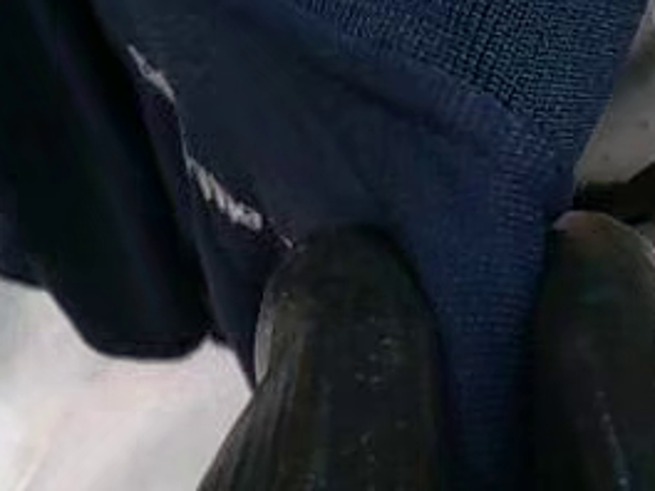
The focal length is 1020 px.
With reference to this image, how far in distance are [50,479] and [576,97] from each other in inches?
33.52

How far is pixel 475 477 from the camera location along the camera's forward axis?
0.236 ft

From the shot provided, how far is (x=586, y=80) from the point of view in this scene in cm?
8.9

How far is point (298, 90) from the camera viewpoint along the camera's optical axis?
99 mm

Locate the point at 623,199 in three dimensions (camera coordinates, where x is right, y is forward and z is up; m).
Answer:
(0.141, 0.470, 0.022)

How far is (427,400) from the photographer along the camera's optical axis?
6.6cm

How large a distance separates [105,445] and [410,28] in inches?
32.91

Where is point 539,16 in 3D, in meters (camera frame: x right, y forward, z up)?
(0.019, 0.087, 0.020)

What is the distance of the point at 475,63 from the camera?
85 mm

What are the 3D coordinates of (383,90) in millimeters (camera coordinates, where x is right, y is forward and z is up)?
(5, 87, 14)

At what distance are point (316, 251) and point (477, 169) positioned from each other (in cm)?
1.5

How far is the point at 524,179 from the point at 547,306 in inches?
0.48

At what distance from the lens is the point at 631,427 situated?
62 mm

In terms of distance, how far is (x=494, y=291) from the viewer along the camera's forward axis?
3.02 inches

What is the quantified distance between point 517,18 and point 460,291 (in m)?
0.026

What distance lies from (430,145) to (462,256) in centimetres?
1.1

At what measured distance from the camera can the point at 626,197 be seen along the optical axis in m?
0.470

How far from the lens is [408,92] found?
85mm
